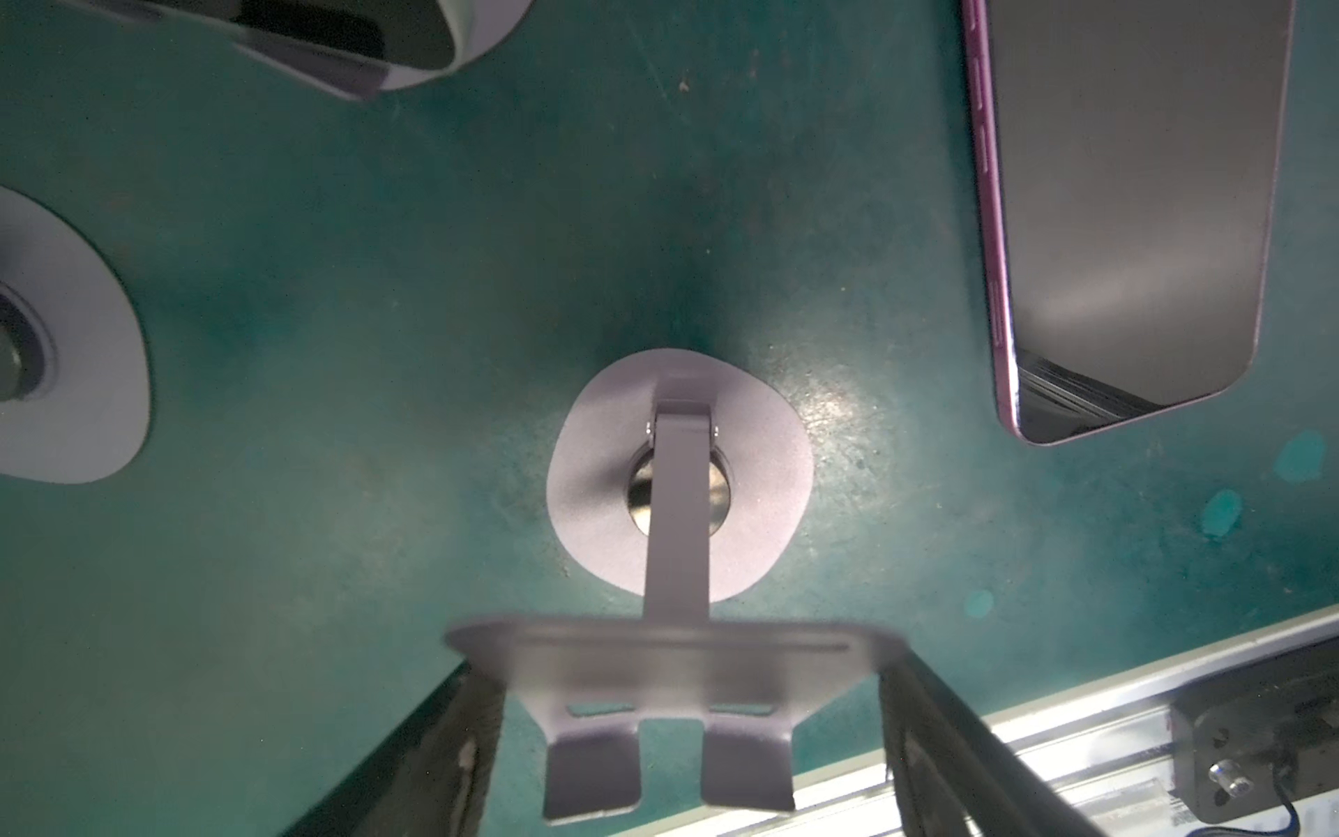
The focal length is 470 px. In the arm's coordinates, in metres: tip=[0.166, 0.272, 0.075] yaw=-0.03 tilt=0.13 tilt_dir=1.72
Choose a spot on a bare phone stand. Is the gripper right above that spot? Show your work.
Bare phone stand: pixel (677, 522)
Where the gripper would land: (688, 671)
Error right in the image: about -0.002 m
Error up in the image: about 0.015 m
Image right, in the arm's axes = (cos(yaw), sin(yaw)) = (cos(-0.03), sin(-0.03)) = (1.000, -0.030)
Image up, in the arm's axes = (-sin(yaw), cos(yaw)) = (0.030, 1.000)
Move = error right * image right + error up * image up = -0.002 * (1.000, -0.030) + 0.015 * (0.030, 1.000) = (-0.002, 0.015) m
Target = tip + move = (0.166, 0.272) + (-0.002, 0.015) = (0.164, 0.287) m
Distance to move = sqrt((-0.002)^2 + 0.015^2) = 0.015 m
Lined up (within 0.02 m)? 0.015 < 0.02, so yes
